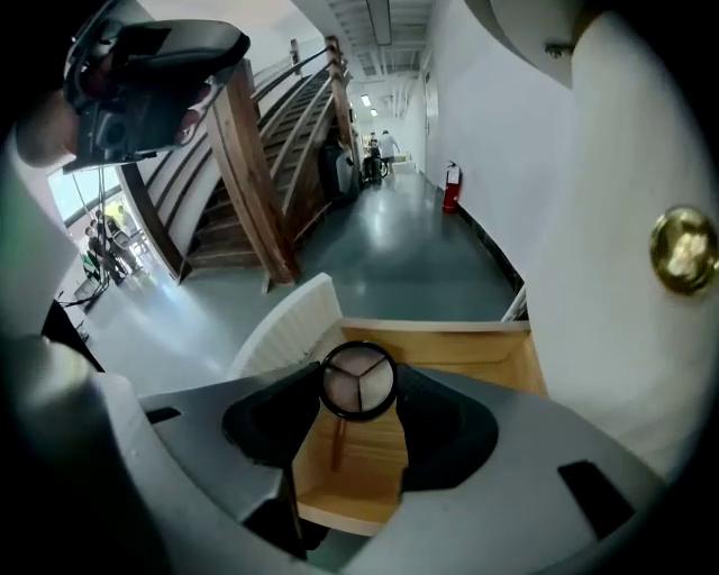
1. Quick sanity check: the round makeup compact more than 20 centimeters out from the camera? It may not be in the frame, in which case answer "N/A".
nope
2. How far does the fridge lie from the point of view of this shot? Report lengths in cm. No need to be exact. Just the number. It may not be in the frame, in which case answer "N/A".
N/A
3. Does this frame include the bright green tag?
nope
